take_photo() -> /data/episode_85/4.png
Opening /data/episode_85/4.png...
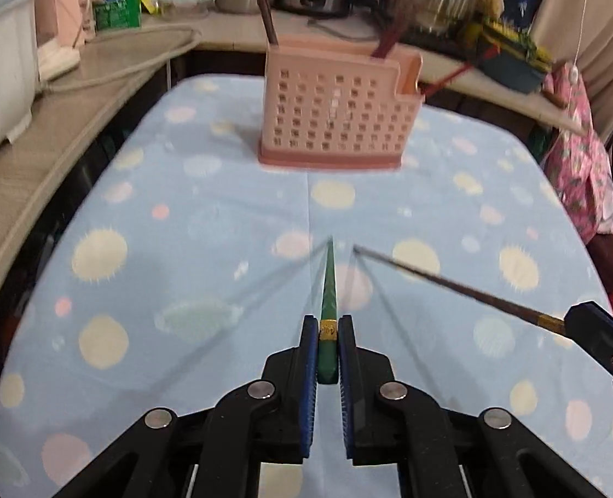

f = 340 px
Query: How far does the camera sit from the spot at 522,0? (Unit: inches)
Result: approx. 29.8 inches
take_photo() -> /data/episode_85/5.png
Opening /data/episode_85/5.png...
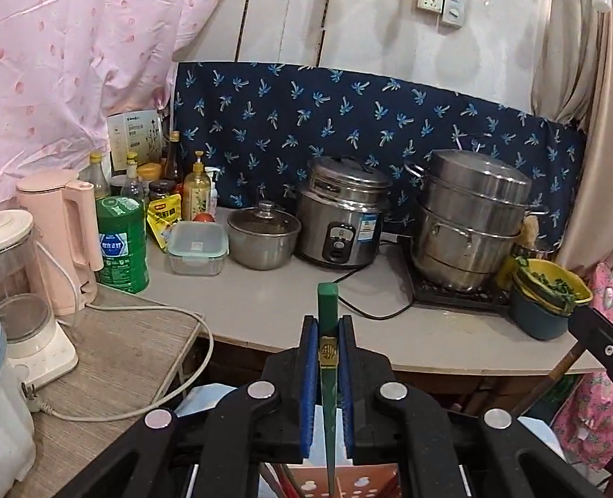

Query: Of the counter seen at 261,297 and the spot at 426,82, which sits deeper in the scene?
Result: the spot at 426,82
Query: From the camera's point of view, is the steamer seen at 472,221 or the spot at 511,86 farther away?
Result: the spot at 511,86
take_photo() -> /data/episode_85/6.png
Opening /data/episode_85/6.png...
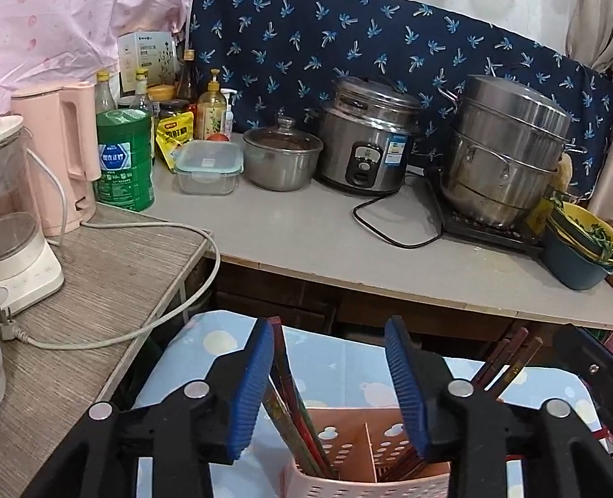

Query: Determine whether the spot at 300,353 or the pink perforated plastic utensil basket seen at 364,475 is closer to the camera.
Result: the pink perforated plastic utensil basket seen at 364,475
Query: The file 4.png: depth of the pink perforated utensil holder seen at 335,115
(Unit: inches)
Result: approx. 13.7 inches
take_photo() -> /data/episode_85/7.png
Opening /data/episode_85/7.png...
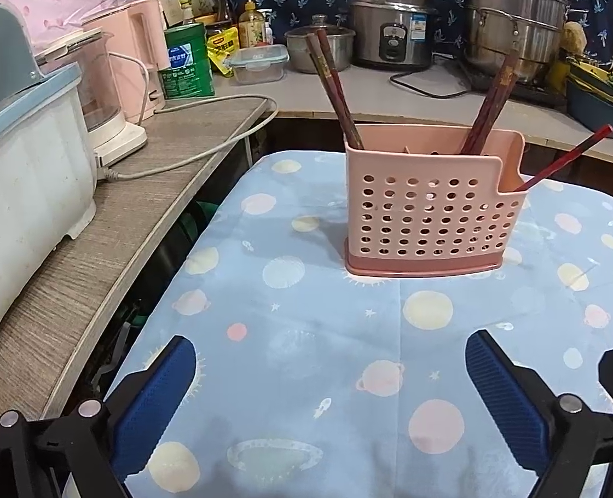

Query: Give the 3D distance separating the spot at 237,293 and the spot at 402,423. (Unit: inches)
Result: approx. 8.3 inches
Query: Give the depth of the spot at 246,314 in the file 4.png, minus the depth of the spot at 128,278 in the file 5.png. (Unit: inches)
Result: -14.1 inches
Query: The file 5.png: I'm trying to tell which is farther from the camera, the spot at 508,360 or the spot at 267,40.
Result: the spot at 267,40
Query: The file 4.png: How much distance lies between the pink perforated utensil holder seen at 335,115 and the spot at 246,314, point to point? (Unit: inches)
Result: approx. 9.0 inches
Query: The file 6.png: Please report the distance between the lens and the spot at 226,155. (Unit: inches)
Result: approx. 28.6 inches
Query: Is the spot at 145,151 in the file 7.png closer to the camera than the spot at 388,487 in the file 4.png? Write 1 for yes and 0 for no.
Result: 0
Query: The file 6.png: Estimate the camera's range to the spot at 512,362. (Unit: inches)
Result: approx. 7.9 inches
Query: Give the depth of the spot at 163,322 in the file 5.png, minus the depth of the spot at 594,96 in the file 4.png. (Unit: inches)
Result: -14.1 inches
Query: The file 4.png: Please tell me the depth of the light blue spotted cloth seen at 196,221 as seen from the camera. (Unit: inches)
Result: approx. 12.9 inches
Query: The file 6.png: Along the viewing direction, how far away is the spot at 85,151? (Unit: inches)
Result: approx. 16.0 inches
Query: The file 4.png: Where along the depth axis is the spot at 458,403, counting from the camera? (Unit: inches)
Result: approx. 9.4 inches
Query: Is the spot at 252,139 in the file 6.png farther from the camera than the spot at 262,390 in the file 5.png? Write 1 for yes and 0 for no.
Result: 1
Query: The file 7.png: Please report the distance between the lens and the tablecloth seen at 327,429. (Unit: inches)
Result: approx. 9.6 inches
